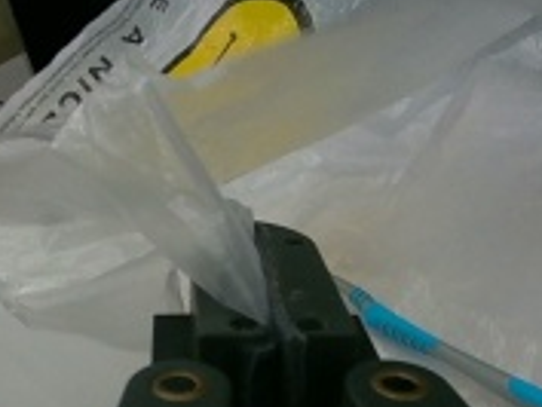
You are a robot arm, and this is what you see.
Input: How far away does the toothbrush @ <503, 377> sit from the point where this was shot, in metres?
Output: 0.268 m.
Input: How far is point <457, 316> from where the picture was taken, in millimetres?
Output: 300 mm.
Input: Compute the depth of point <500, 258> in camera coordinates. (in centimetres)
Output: 32.3 cm.
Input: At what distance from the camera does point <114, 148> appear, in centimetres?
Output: 12.6 cm.
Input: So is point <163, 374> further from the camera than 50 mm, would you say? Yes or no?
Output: Yes.
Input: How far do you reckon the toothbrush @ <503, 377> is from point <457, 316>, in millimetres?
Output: 38 mm.
